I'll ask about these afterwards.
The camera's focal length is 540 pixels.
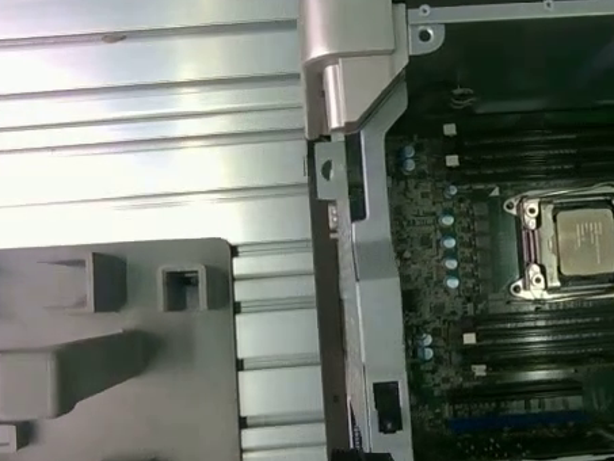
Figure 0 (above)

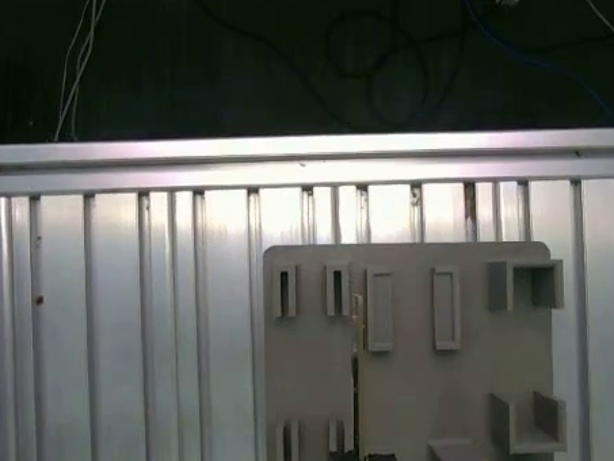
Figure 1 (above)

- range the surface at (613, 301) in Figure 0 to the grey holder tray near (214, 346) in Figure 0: 0.271 m.
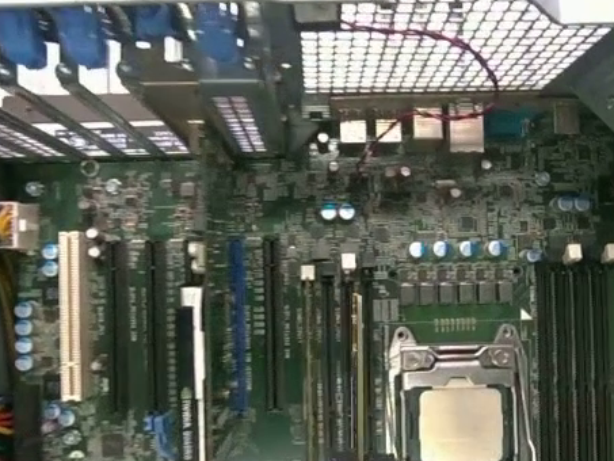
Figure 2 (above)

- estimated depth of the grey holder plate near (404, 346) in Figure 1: 0.377 m.
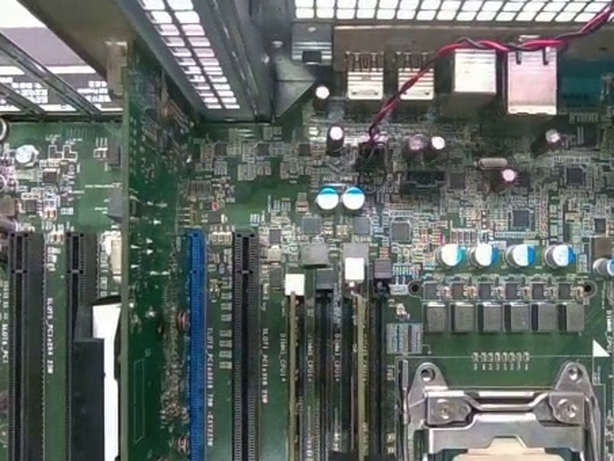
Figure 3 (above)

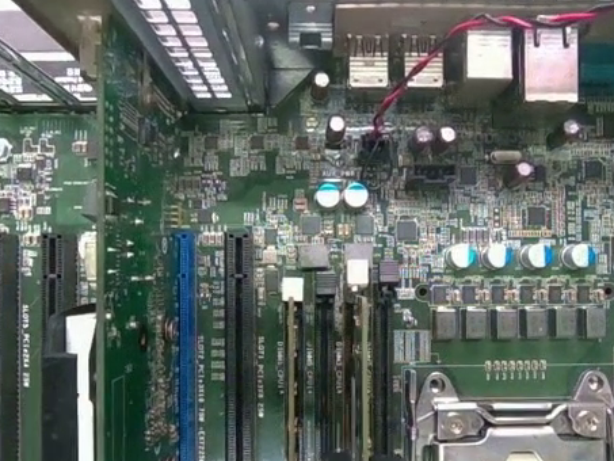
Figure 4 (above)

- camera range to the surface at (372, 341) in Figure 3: 0.198 m.
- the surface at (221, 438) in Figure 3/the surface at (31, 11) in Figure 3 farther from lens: The surface at (221, 438) in Figure 3.
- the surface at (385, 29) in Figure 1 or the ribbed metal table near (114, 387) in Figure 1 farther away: The surface at (385, 29) in Figure 1.
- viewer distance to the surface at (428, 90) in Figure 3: 0.192 m.
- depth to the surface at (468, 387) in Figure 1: 0.373 m.
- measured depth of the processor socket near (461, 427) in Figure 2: 0.267 m.
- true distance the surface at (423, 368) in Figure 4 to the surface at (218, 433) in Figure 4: 0.074 m.
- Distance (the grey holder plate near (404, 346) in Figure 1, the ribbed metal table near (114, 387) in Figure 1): 0.212 m.
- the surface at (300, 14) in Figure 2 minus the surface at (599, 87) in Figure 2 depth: -0.074 m.
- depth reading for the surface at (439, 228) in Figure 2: 0.285 m.
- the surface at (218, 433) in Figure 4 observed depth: 0.182 m.
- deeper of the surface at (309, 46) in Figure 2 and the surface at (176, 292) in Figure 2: The surface at (176, 292) in Figure 2.
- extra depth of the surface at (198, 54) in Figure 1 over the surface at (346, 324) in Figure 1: 0.897 m.
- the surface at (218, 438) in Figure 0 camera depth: 0.358 m.
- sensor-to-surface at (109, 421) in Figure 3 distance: 0.131 m.
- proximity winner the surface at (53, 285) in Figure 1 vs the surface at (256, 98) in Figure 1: The surface at (53, 285) in Figure 1.
